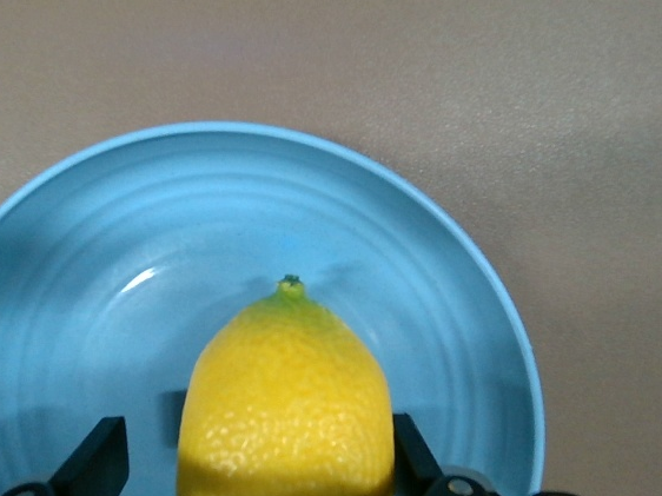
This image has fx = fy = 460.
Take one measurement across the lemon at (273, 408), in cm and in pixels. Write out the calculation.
Actual size ≈ 5.3 cm
Edges: (184, 408), (390, 408)
Apparent size = 390 − 184 = 206 px
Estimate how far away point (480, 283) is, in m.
0.135
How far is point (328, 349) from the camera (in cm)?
11.4
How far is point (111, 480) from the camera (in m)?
0.135
